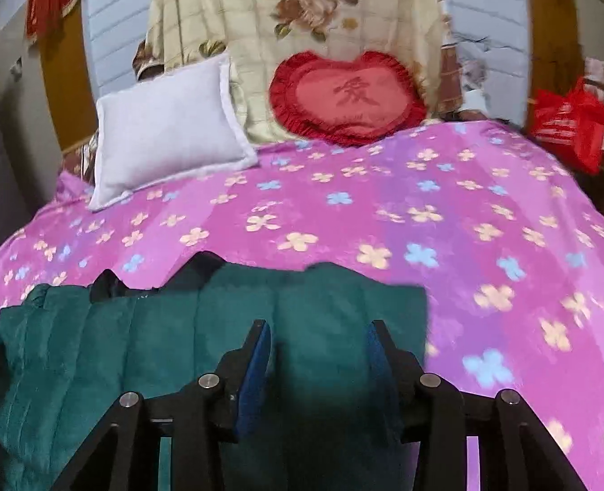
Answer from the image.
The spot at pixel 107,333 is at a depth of 6 in.
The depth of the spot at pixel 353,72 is 27 in.
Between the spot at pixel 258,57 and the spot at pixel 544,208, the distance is 31 in.
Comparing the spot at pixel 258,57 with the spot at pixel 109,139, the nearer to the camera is the spot at pixel 109,139.
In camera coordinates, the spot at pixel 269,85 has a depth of 29 in.
